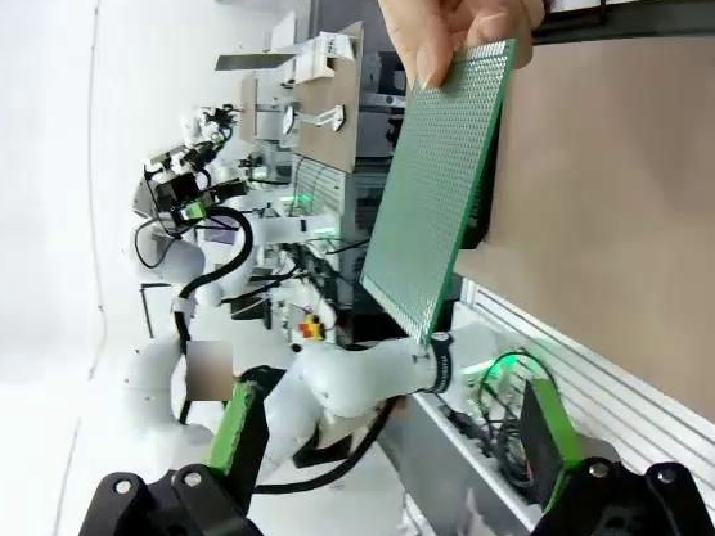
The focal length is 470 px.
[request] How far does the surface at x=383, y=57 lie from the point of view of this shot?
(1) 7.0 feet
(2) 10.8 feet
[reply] 1
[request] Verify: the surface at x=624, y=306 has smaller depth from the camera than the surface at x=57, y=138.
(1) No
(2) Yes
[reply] 2
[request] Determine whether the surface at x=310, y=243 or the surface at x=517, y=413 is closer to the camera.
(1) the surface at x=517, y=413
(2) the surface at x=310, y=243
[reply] 1
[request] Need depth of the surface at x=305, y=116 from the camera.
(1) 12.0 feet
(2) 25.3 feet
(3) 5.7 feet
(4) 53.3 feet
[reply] 3
